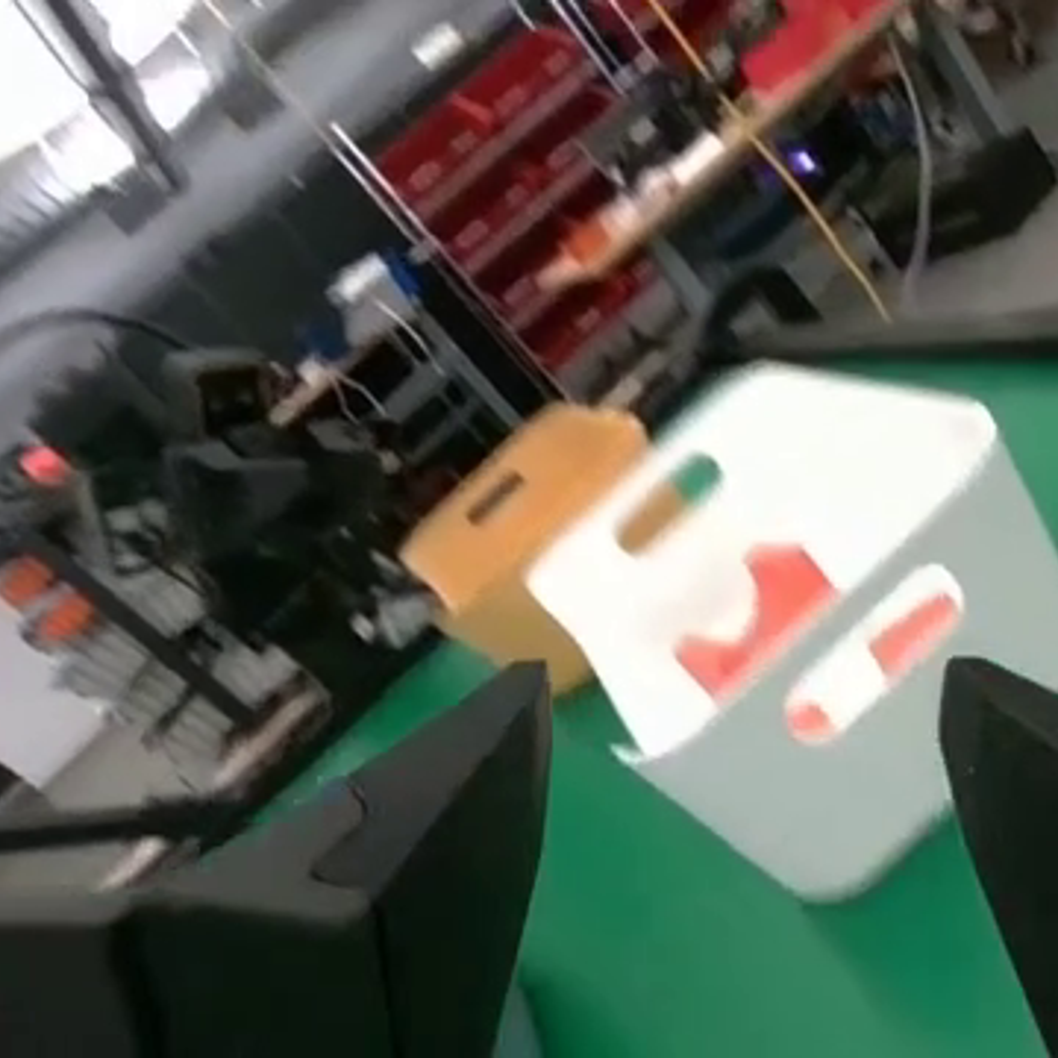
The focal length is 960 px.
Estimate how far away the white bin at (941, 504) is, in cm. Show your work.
Actual span ≈ 12.5 cm
Edges: (647, 779), (997, 435)
Apparent span = √((997 - 647)² + (779 - 435)²) = 491 px
Depth = focal length · actual span / apparent span = 960 · 12.5 / 491 = 24.4 cm
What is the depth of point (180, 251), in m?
3.94
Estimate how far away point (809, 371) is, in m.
0.61
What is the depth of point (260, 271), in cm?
401.2
